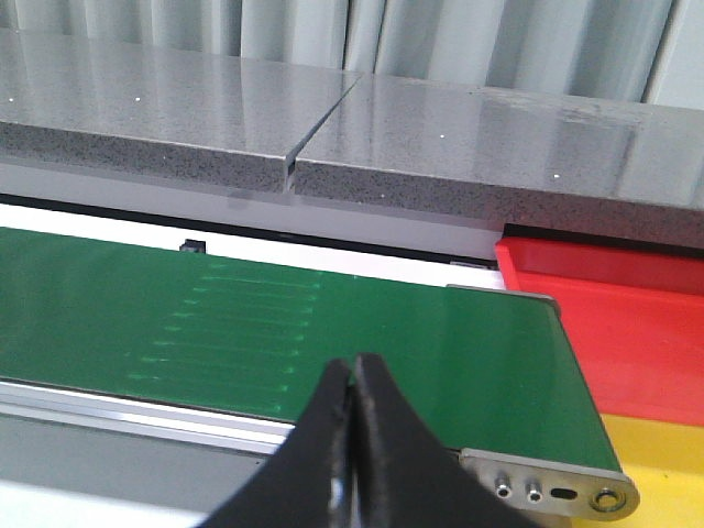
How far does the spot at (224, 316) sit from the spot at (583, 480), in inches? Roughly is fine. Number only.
8
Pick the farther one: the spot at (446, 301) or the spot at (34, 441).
spot at (446, 301)
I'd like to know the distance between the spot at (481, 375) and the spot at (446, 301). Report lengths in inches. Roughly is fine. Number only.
3
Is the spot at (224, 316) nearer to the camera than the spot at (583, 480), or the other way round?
spot at (583, 480)
